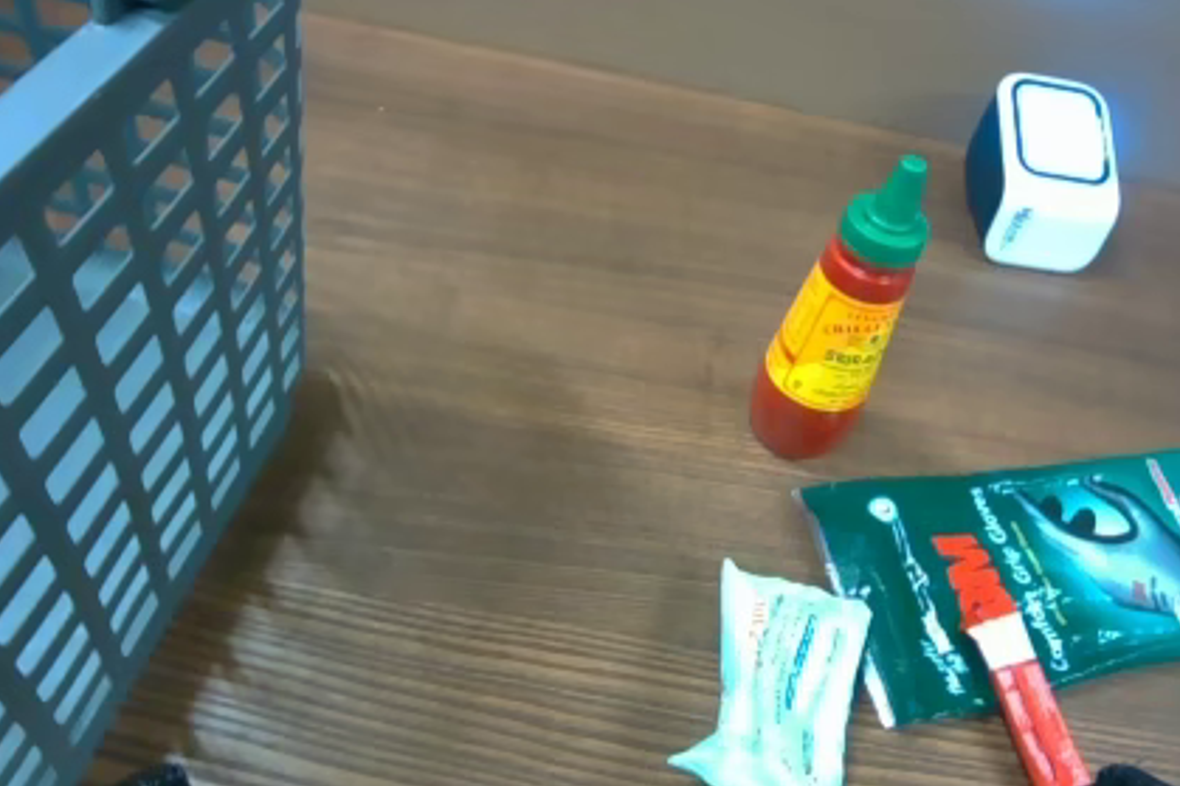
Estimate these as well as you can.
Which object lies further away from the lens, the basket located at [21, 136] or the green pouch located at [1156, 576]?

the green pouch

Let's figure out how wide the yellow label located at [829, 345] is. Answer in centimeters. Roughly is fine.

5 cm

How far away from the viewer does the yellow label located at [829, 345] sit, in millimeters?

462 mm

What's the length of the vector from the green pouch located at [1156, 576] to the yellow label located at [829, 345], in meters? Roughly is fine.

0.23 m

